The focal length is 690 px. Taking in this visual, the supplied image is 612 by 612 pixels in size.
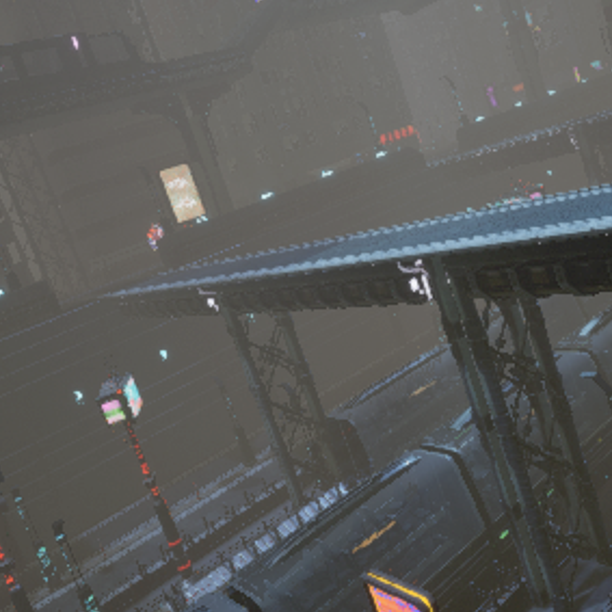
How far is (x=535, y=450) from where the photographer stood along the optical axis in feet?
68.3

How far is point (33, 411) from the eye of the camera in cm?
3861

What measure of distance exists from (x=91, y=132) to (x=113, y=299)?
17.6 metres

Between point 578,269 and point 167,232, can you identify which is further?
point 167,232

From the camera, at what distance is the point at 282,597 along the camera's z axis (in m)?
20.7

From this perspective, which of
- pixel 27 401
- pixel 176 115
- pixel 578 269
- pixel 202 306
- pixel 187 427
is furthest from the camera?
pixel 176 115

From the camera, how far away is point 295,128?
200 ft

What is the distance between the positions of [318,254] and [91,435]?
2188cm

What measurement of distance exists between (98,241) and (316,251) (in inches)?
1190

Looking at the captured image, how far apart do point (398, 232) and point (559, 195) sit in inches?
222

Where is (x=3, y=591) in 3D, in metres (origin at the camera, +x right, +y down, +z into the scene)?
(-15.57, 14.56, 35.99)

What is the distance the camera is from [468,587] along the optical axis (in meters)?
22.6

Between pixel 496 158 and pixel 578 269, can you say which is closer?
pixel 578 269

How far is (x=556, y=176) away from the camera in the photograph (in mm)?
66241

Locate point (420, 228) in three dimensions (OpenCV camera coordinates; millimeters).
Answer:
(3761, -2617, 22761)

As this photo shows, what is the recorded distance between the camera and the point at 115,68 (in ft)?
139

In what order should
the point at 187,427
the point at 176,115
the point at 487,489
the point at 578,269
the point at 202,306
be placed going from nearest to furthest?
1. the point at 578,269
2. the point at 487,489
3. the point at 202,306
4. the point at 187,427
5. the point at 176,115

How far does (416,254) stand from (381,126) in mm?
51377

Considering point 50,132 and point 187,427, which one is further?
point 50,132

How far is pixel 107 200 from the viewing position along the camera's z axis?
52.0 meters

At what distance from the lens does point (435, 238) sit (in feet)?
64.3

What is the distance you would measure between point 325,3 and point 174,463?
3544 centimetres

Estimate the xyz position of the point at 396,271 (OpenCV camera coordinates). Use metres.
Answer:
(2.65, -1.06, 20.34)
